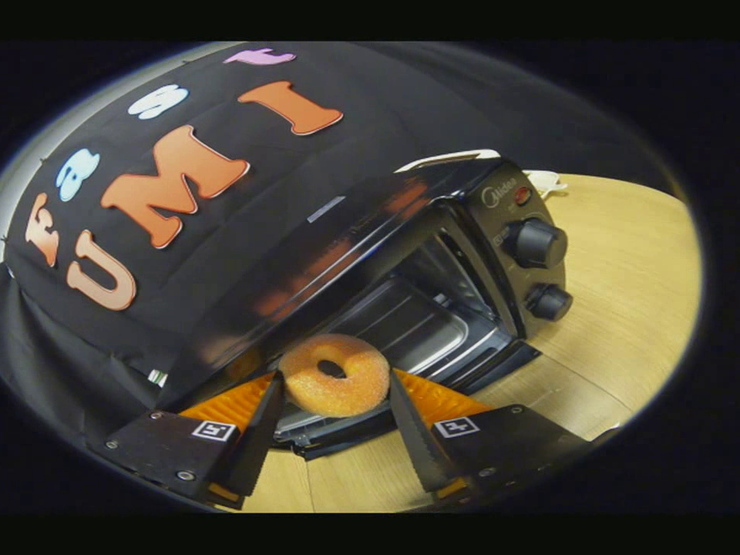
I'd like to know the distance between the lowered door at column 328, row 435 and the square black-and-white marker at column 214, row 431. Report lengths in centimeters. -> about 18.1 centimeters
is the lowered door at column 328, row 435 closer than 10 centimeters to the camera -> no
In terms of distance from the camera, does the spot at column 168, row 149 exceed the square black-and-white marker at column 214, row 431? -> yes
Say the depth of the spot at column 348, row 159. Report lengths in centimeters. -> about 67.2 centimeters
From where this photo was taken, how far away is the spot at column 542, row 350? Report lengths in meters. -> about 0.174 meters
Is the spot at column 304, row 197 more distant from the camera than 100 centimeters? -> no
